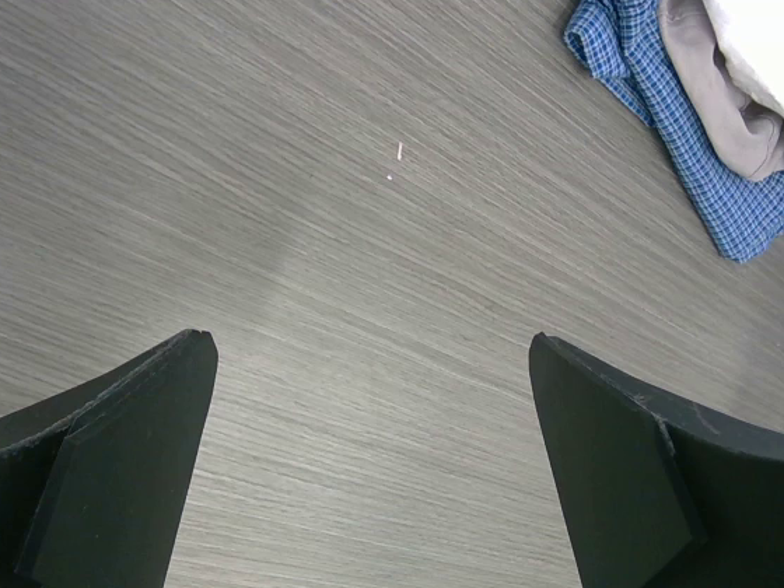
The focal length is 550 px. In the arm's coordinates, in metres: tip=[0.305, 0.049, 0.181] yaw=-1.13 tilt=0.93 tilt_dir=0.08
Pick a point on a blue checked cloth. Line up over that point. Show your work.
Blue checked cloth: at (613, 37)
Where the gripper would land: (242, 298)
Error right in the image ≈ 0.246 m
Error up in the image ≈ 0.174 m
Image right, in the arm's axes = (cos(yaw), sin(yaw)) = (cos(-1.13), sin(-1.13)) = (0.427, -0.904)
Image up, in the arm's axes = (-sin(yaw), cos(yaw)) = (0.904, 0.427)
Move = error right · image right + error up · image up = 0.246 · (0.427, -0.904) + 0.174 · (0.904, 0.427) = (0.262, -0.148) m
New position = tip + move = (0.305, 0.049) + (0.262, -0.148) = (0.567, -0.099) m
Length of the move = √(0.262² + (-0.148)²) = 0.301 m
Lined up already (within 0.02 m)? 0.301 ≥ 0.02, so no
